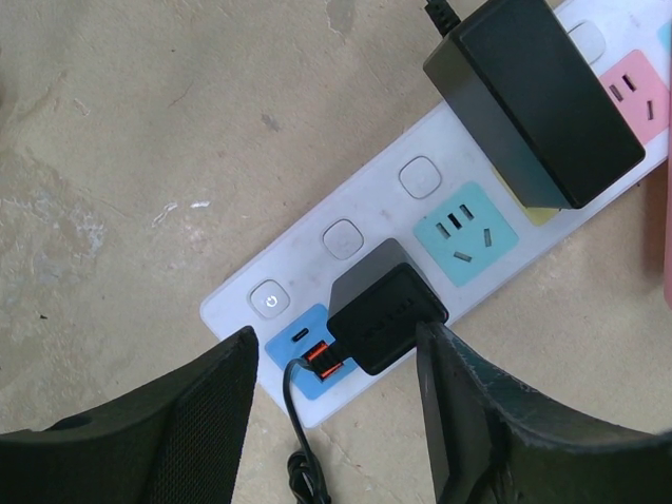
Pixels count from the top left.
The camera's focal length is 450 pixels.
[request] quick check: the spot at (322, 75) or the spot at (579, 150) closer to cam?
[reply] the spot at (579, 150)
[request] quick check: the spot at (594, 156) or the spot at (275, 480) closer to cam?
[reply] the spot at (594, 156)
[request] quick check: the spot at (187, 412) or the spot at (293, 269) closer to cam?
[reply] the spot at (187, 412)
